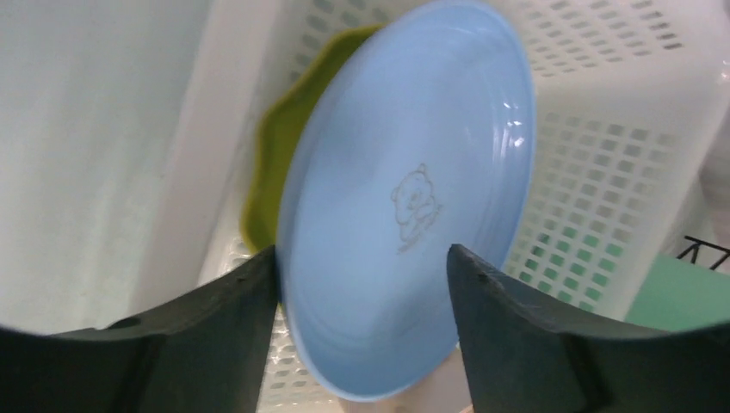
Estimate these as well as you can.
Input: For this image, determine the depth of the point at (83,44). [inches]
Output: 5.7 inches
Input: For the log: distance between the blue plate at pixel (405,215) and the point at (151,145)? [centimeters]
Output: 12.2 centimeters
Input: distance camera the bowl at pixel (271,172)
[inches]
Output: 7.2 inches
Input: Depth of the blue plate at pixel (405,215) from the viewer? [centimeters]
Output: 18.4 centimeters
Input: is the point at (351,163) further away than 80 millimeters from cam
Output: yep
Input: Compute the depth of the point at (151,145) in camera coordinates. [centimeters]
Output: 16.7 centimeters
